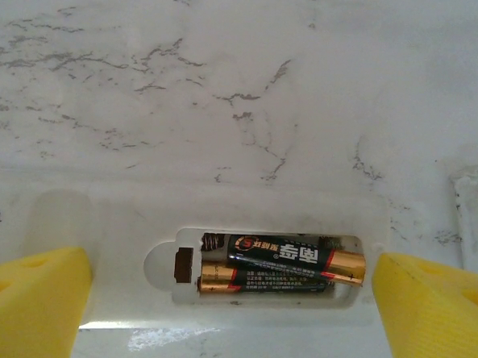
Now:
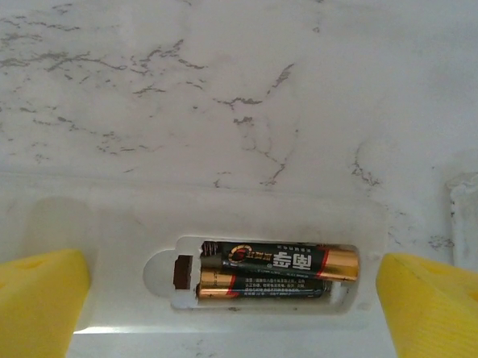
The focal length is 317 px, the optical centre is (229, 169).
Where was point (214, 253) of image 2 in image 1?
[215, 247]
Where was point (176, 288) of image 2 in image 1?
[177, 281]
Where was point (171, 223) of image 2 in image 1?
[171, 215]
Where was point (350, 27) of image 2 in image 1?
[345, 22]
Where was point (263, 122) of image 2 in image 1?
[263, 118]
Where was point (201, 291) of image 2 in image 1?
[203, 284]
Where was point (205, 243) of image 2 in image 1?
[205, 235]
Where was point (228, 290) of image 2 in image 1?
[229, 284]
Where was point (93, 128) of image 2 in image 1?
[96, 125]
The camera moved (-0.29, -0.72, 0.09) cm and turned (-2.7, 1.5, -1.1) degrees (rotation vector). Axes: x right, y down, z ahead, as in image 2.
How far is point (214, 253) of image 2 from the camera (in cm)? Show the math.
Same point in image 1: (215, 247)
Lens distortion: small
Corrected for the turn = (215, 247) rotated by (2.7, -1.5, 1.1) degrees = (206, 231)
Shift in y = 231 − 253 = -22 px
Pixels from centre = 231 − 169 = 62 px
Depth = (focal length × move down − pixels from centre × move ahead) / shift = (317 × (-0.72) − 62 × 0.09) / (-22) = (-228.24 − 5.58) / (-22) = -233.82 / (-22) = 10.6 cm
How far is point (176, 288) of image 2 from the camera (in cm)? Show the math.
Same point in image 1: (177, 281)
Lens distortion: small
Corrected for the turn = (177, 281) rotated by (2.7, -1.5, 1.1) degrees = (167, 264)
Shift in y = 264 − 288 = -24 px
Pixels from centre = 264 − 169 = 95 px
Depth = (focal length × move down − pixels from centre × move ahead) / shift = (317 × (-0.72) − 95 × 0.09) / (-24) = (-228.24 − 8.55) / (-24) = -236.79 / (-24) = 9.9 cm
